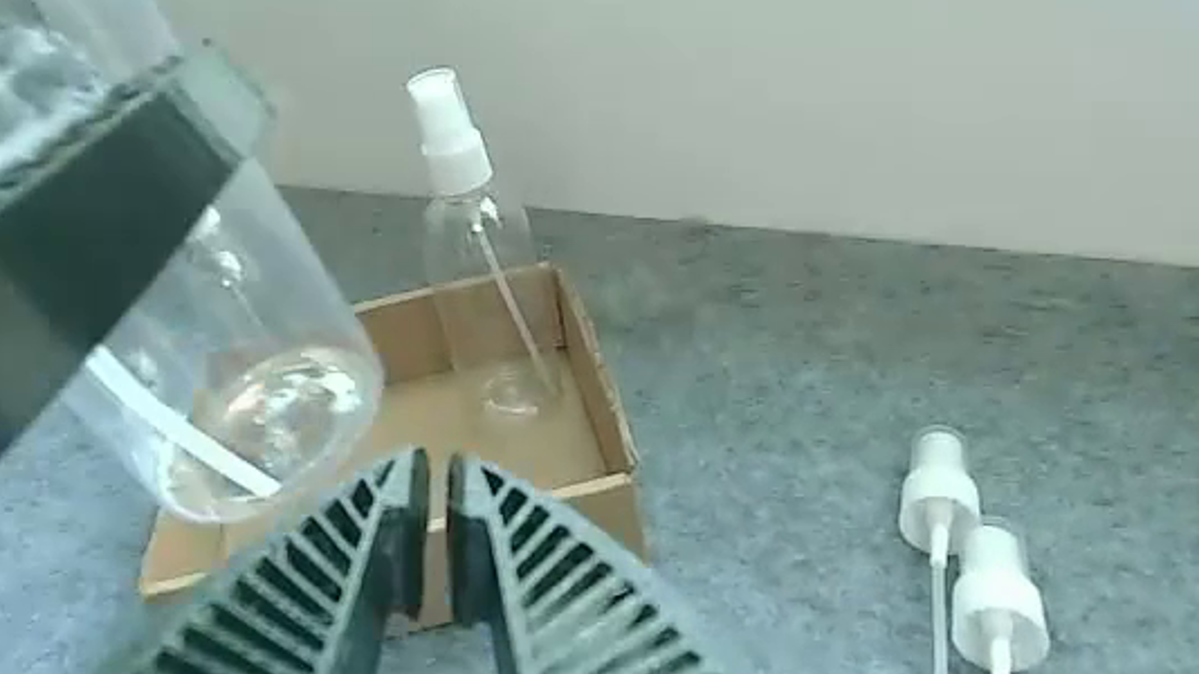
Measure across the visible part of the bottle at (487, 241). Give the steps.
Real size ≈ 4.1 cm
Edges: (424, 260), (527, 230)
Size in the image = √((527 - 424)² + (260 - 230)²) = 107 px
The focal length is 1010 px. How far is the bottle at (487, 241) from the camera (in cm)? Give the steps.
Depth = focal length · real size / size in the image = 1010 · 4.1 / 107 = 38.7 cm
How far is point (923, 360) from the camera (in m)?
0.392
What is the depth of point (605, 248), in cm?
52.3
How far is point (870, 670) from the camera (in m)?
0.279
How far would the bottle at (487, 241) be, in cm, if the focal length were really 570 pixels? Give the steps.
Depth = focal length · real size / size in the image = 570 · 4.1 / 107 = 21.8 cm
